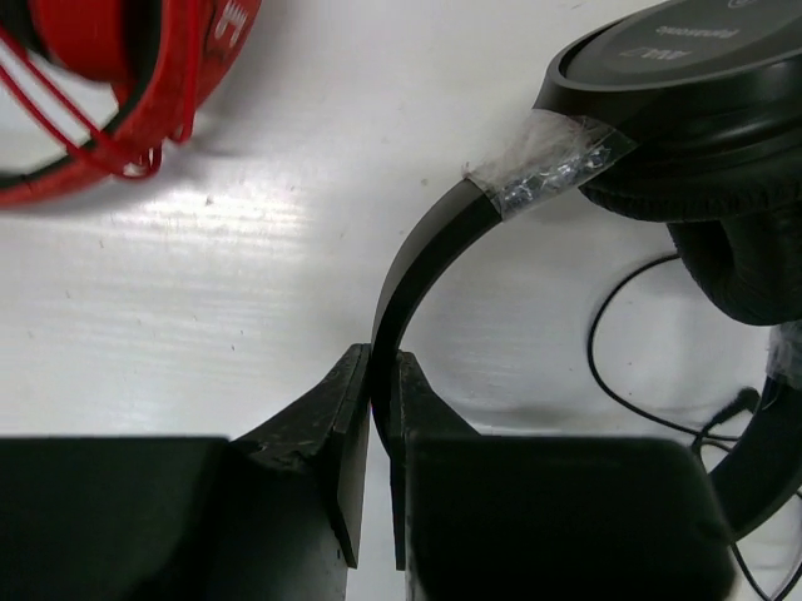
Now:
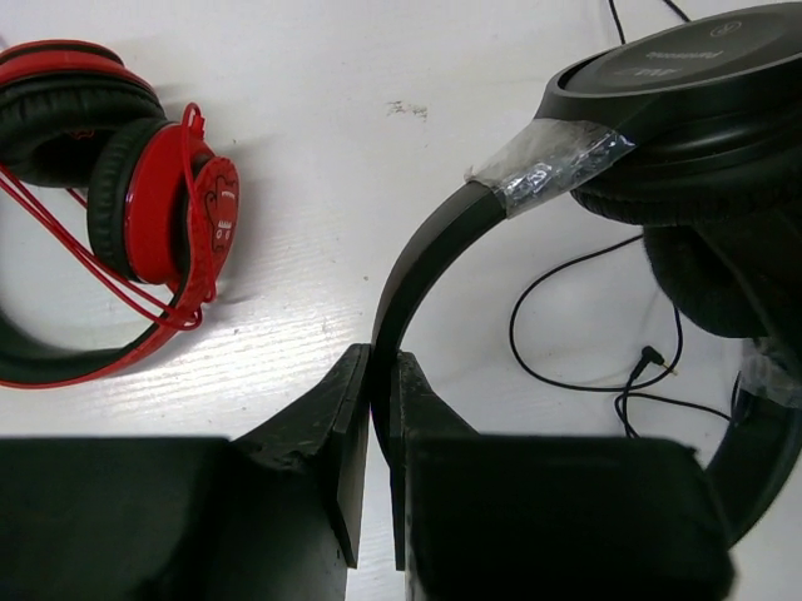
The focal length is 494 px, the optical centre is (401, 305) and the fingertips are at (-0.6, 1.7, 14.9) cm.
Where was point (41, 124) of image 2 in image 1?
out of view
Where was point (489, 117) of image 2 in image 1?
out of view
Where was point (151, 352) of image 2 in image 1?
[56, 197]
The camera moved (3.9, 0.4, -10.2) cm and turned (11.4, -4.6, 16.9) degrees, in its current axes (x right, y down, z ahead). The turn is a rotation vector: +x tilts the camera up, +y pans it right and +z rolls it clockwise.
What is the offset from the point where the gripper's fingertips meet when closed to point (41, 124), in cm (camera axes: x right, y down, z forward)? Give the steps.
In image 1: out of view, so can't triangulate
Depth by eye ≈ 23.0 cm
Right of the camera ≈ -17.0 cm
Down from the camera ≈ -8.5 cm
From the fingertips = (right, down, depth) - fingertips = (-17.0, -8.5, 23.0) - (-0.6, 1.7, 14.9) = (-16.4, -10.2, 8.1) cm
Is that point where the fingertips would close? no
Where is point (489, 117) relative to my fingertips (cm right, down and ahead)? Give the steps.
In image 1: out of view, so can't triangulate
Depth by eye ≈ 32.5 cm
Right of the camera = (x - centre x) × depth / focal length = (489 - 401) × 32.5 / 494 = 5.8 cm
Down from the camera = (y - centre y) × depth / focal length = (117 - 305) × 32.5 / 494 = -12.4 cm
From the fingertips = (right, down, depth) - fingertips = (5.8, -12.4, 32.5) - (-0.6, 1.7, 14.9) = (6.4, -14.1, 17.6) cm
Is that point where the fingertips would close? no
